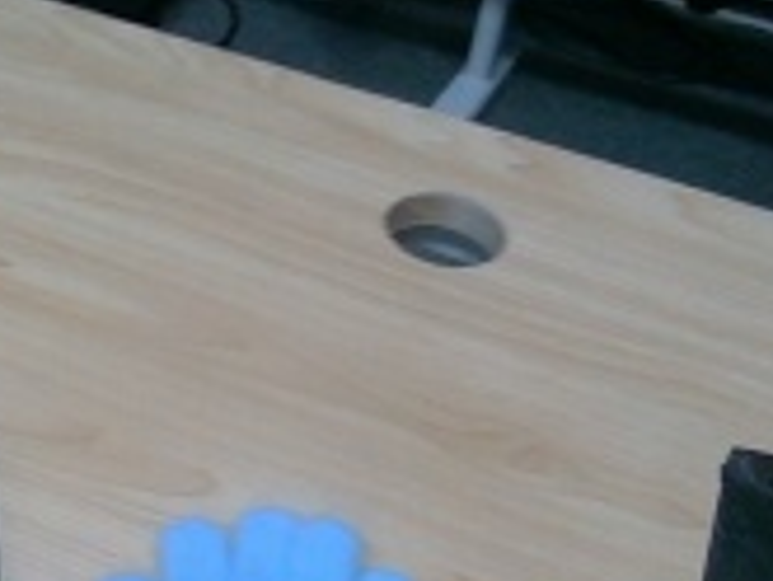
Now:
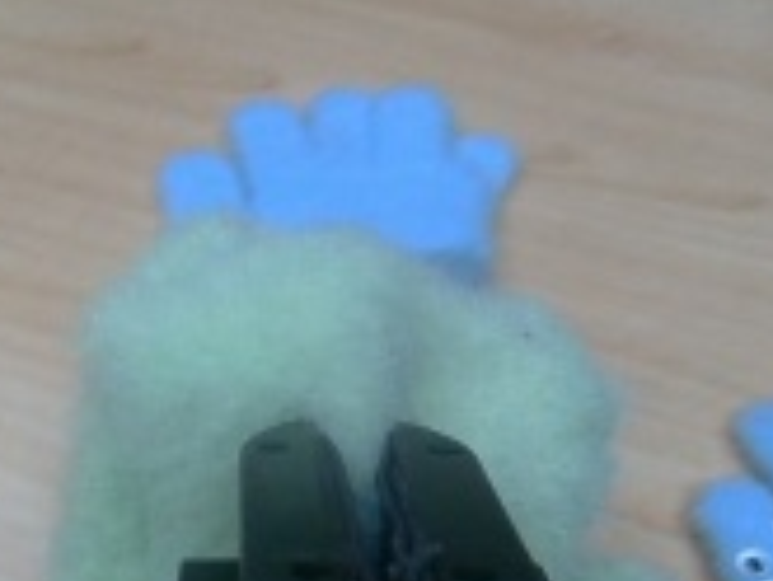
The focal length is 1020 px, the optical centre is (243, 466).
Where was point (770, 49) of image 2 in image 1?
[671, 468]
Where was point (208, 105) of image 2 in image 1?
[147, 509]
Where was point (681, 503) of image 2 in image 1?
out of view
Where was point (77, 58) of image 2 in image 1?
[35, 446]
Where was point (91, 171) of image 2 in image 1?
out of view
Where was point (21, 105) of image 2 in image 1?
out of view
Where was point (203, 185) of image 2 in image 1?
out of view
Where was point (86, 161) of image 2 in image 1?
[29, 570]
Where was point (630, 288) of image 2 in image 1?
out of view
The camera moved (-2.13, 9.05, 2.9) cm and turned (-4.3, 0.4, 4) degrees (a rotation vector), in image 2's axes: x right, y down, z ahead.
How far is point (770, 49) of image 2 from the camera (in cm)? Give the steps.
Same point in image 1: (671, 468)
Lens distortion: small
Without the rotation = (671, 468) rotated by (4.3, -0.4, -4) degrees = (661, 362)
Disparity in y = 362 - 49 = 313 px
Pixels from centre = 362 - 466 = -104 px
Depth = (focal length * move down - pixels from centre * move ahead) / disparity = (1020 * 9.05 - (-104) * 2.9) / 313 = (9231 - (-301.6)) / 313 = 9532.6 / 313 = 30.5 cm
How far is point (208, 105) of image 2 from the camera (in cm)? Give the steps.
Same point in image 1: (147, 509)
Lens distortion: small
Without the rotation = (147, 509) rotated by (4.3, -0.4, -4) degrees = (140, 439)
Disparity in y = 439 - 105 = 334 px
Pixels from centre = 439 - 466 = -27 px
Depth = (focal length * move down - pixels from centre * move ahead) / disparity = (1020 * 9.05 - (-27) * 2.9) / 334 = (9231 - (-78.3)) / 334 = 9309.3 / 334 = 27.9 cm
